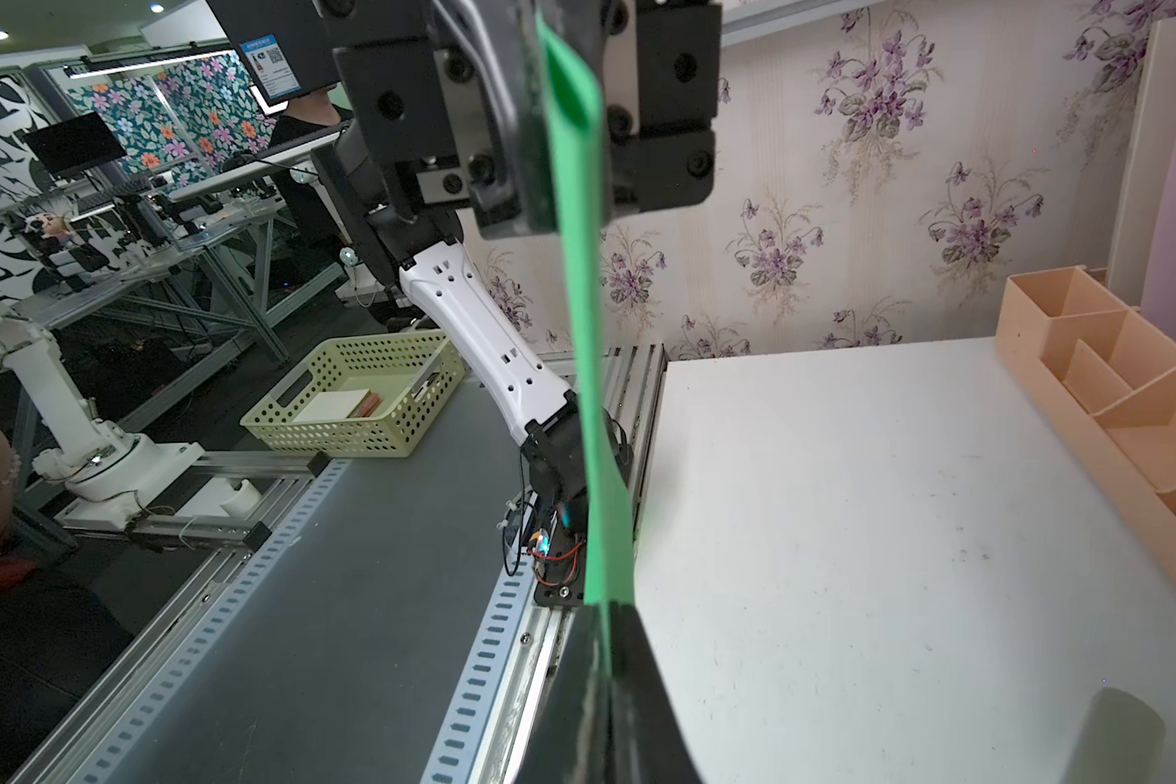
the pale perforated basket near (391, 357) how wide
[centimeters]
Close to 31.7 cm.
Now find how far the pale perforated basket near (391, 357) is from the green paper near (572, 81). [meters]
Estimated: 0.874 m.
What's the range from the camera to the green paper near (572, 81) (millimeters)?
67 mm, roughly.
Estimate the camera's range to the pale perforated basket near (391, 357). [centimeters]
It's 85.7 cm away.
